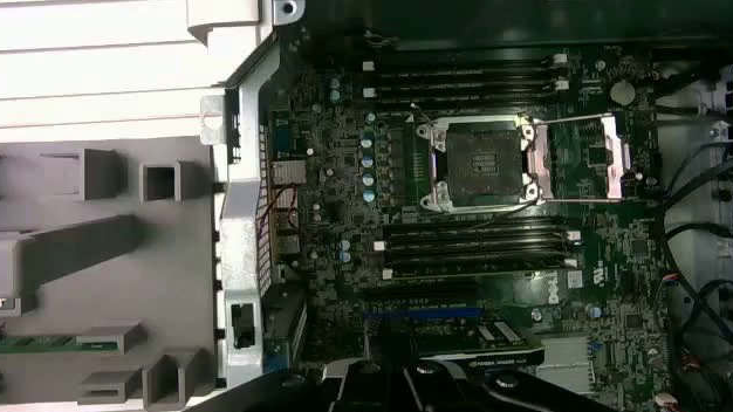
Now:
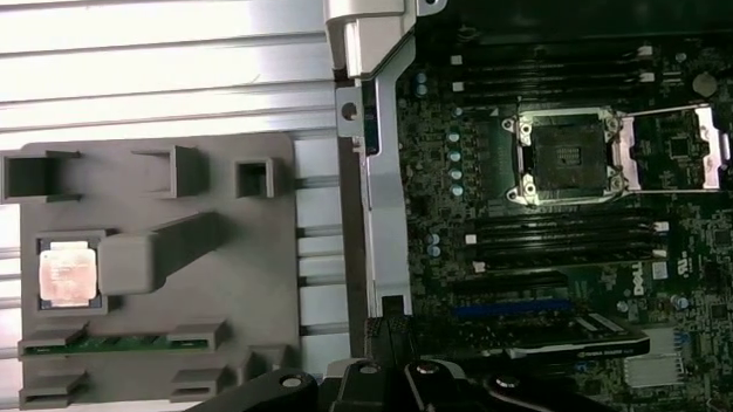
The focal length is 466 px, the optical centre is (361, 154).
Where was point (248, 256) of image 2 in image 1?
[164, 259]
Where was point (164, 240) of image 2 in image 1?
[40, 245]
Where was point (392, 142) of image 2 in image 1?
[254, 150]
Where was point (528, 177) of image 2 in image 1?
[442, 184]
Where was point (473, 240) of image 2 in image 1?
[382, 247]
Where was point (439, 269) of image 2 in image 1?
[351, 275]
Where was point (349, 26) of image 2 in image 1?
[209, 35]
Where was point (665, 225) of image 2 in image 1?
[577, 234]
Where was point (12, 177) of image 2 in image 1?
out of view
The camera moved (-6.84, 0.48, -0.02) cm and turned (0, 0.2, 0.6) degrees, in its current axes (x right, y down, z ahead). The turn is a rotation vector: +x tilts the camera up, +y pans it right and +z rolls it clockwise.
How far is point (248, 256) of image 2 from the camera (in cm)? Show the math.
Same point in image 1: (164, 259)
Lens distortion: small
Corrected for the turn = (164, 259) rotated by (0, -0.2, -0.6) degrees = (163, 261)
Shift in x = 163 - 248 = -85 px
Pixels from centre = 163 - 361 = -198 px
Depth = (focal length × move right - pixels from centre × move ahead) / shift = (466 × (-6.84) - (-198) × (-0.02)) / (-85) = (-3187.44 - 3.96) / (-85) = -3191.4 / (-85) = 37.5 cm
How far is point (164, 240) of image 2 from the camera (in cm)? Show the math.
Same point in image 1: (40, 245)
Lens distortion: small
Corrected for the turn = (40, 245) rotated by (0, -0.2, -0.6) degrees = (39, 249)
Shift in x = 39 - 164 = -125 px
Pixels from centre = 39 - 361 = -322 px
Depth = (focal length × move right - pixels from centre × move ahead) / shift = (466 × (-6.84) - (-322) × (-0.02)) / (-125) = (-3187.44 - 6.44) / (-125) = -3193.88 / (-125) = 25.6 cm
